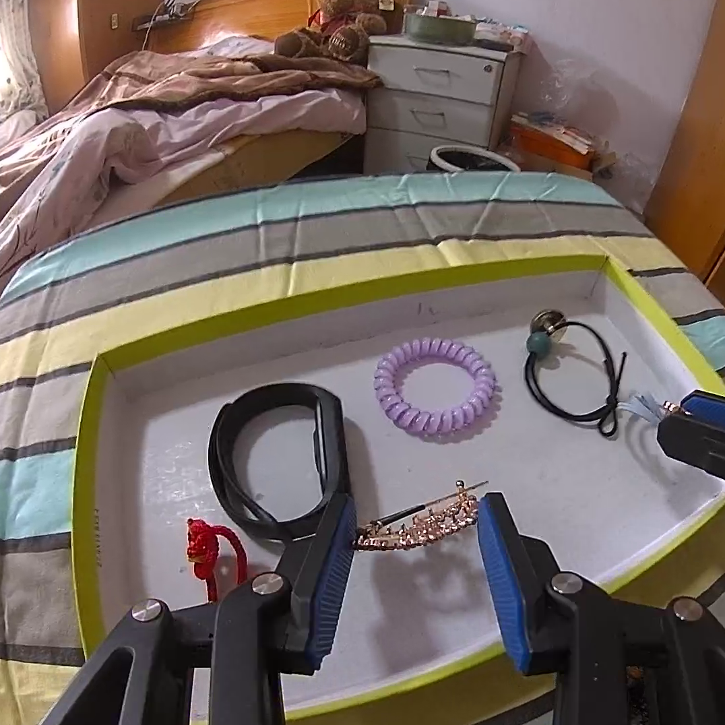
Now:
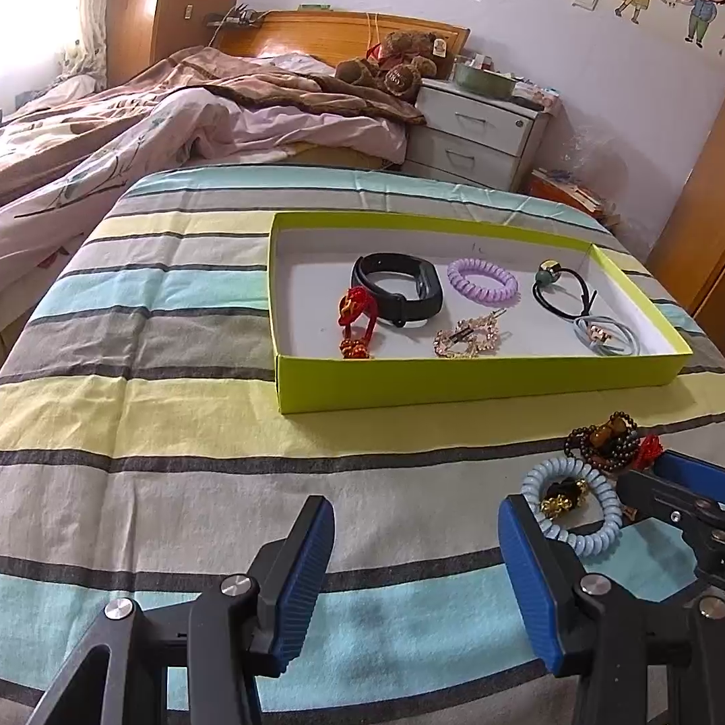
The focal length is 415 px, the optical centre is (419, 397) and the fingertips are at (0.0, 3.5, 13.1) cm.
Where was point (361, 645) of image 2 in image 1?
out of view
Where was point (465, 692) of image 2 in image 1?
out of view
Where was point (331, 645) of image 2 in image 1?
out of view
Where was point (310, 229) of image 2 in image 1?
[161, 357]
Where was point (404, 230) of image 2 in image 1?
[305, 317]
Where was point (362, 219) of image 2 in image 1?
[237, 318]
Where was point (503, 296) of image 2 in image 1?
[470, 417]
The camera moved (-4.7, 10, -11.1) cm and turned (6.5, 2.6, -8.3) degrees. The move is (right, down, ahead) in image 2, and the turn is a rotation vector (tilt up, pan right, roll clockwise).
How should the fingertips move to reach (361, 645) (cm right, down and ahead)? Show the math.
In image 1: out of view, so can't triangulate
Depth ≈ 12.3 cm
Right of the camera ≈ -2.0 cm
Down from the camera ≈ 8.5 cm
Offset = (right, down, depth) - fingertips = (-2.0, 8.5, 12.3) - (0.0, 3.5, 13.1) = (-2.0, 5.0, -0.8) cm
Between the fingers? no
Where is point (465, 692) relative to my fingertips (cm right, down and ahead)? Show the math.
In image 1: out of view, so can't triangulate
Depth ≈ 11.7 cm
Right of the camera ≈ 1.6 cm
Down from the camera ≈ 10.3 cm
Offset = (right, down, depth) - fingertips = (1.6, 10.3, 11.7) - (0.0, 3.5, 13.1) = (1.6, 6.8, -1.4) cm
Between the fingers? no
